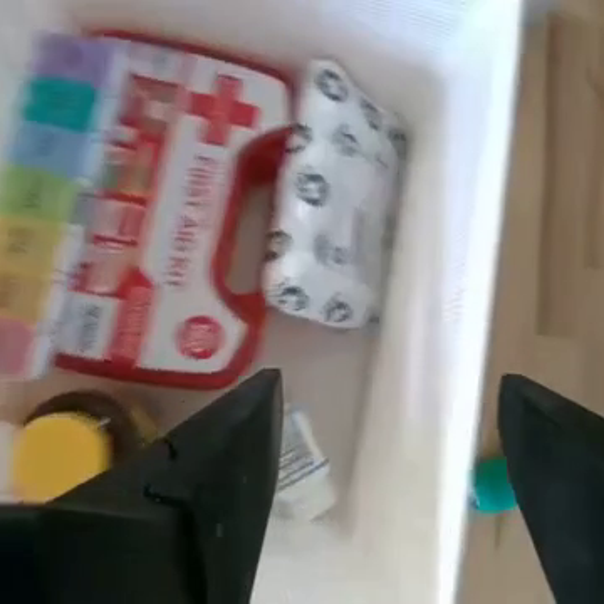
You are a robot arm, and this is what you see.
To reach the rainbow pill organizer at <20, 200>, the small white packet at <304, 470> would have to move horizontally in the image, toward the left.
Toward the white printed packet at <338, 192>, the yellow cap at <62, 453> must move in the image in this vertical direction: up.
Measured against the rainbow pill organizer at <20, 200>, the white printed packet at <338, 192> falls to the right in the image.
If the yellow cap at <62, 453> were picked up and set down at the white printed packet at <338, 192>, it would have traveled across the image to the right.
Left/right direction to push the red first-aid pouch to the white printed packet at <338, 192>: right.
